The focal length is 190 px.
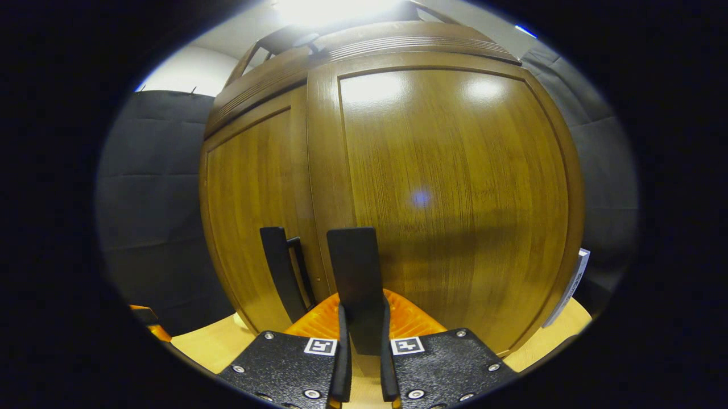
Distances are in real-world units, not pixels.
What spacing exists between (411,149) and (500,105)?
11.2 cm

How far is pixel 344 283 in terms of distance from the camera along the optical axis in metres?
0.116

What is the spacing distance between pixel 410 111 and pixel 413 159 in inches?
2.00

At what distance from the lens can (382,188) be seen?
145 mm

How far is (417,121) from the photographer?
5.21 inches

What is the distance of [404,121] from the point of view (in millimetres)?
135

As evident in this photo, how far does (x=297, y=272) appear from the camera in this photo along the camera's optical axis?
6.96 inches

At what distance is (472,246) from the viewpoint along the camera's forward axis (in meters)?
0.133

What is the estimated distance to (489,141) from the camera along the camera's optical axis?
0.119 meters

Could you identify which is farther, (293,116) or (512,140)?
(293,116)

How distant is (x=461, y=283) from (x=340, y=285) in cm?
10.9

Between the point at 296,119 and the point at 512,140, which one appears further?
the point at 296,119

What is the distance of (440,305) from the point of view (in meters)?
0.144

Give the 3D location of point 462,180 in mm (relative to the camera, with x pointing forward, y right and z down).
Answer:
(130, 78, -26)

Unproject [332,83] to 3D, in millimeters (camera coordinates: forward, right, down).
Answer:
(145, -34, -148)

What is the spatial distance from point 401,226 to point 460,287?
9.0 cm

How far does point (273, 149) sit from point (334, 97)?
9.2 cm

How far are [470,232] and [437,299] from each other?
80 millimetres

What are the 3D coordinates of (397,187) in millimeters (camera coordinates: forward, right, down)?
(143, 26, -19)

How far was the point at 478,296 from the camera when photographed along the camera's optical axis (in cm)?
13.5
